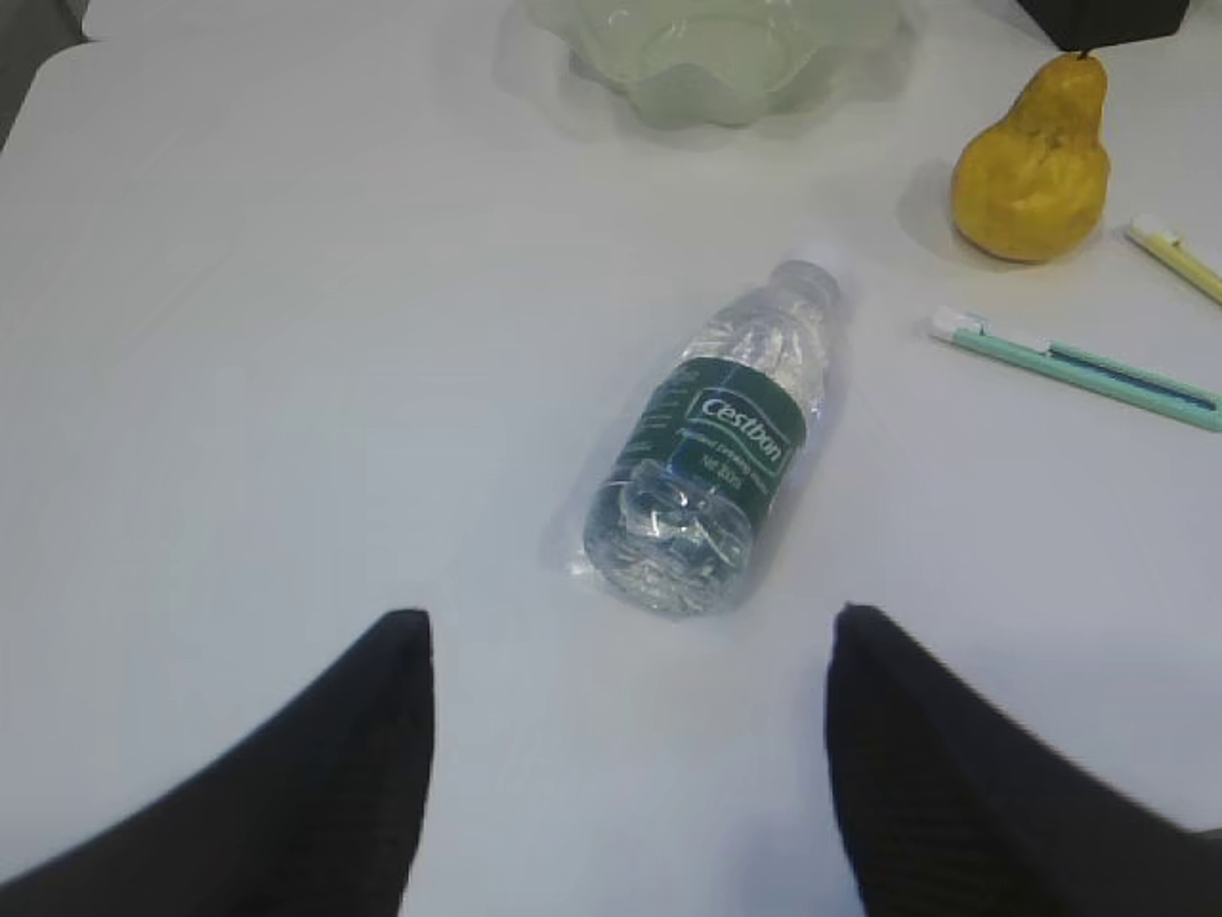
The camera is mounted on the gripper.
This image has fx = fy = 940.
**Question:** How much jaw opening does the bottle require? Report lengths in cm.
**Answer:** Maybe 5.7 centimeters.

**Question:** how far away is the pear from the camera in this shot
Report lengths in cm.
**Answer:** Its depth is about 42.2 centimeters.

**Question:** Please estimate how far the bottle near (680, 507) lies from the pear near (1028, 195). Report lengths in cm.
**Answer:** 22.9 centimeters

